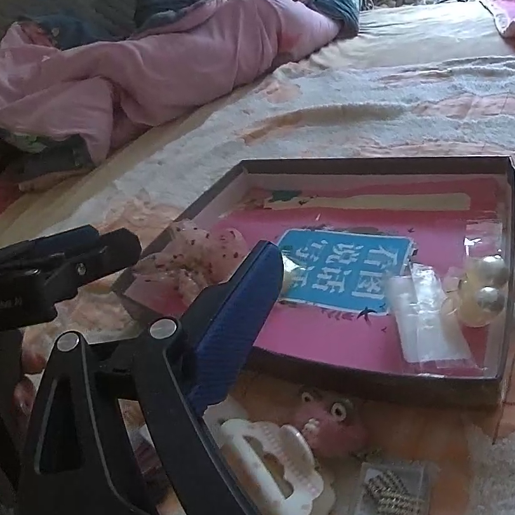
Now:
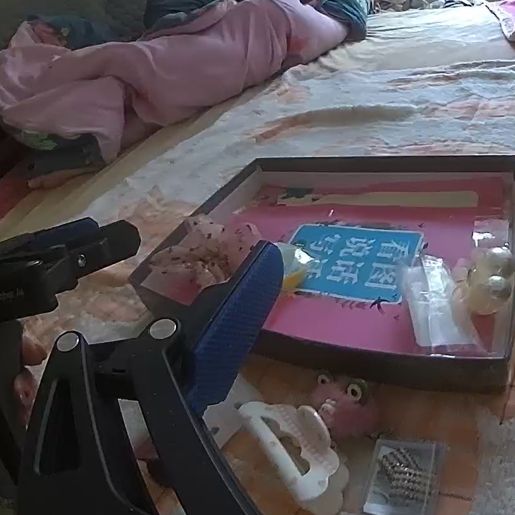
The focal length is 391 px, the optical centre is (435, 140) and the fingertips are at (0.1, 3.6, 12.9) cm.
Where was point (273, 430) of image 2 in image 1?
[256, 450]
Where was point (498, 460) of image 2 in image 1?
[490, 481]
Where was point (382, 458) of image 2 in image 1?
[368, 482]
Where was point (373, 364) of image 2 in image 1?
[359, 381]
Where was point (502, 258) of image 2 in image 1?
[495, 267]
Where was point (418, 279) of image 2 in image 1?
[406, 289]
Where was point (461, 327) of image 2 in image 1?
[451, 341]
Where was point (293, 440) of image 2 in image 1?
[276, 460]
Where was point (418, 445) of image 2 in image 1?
[406, 467]
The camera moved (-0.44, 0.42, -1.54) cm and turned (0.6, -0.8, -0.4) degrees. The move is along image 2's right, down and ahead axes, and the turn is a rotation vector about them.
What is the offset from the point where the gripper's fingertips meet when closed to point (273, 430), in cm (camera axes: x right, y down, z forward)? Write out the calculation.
In image 1: (256, 450)
Lens distortion: too large to triangulate
Depth by eye ≈ 14.6 cm
Right of the camera ≈ -8.3 cm
Down from the camera ≈ 14.9 cm
Offset = (right, down, depth) - fingertips = (-8.3, 14.9, 14.6) - (0.1, 3.6, 12.9) = (-8.4, 11.3, 1.7) cm
Would the fingertips close on that exact spot? no
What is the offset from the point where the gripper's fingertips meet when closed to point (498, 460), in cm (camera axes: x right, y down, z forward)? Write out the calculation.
In image 1: (490, 481)
Lens distortion: too large to triangulate
Depth by eye ≈ 14.5 cm
Right of the camera ≈ 3.1 cm
Down from the camera ≈ 16.0 cm
Offset = (right, down, depth) - fingertips = (3.1, 16.0, 14.5) - (0.1, 3.6, 12.9) = (3.0, 12.4, 1.6) cm
Would the fingertips close on that exact spot? no
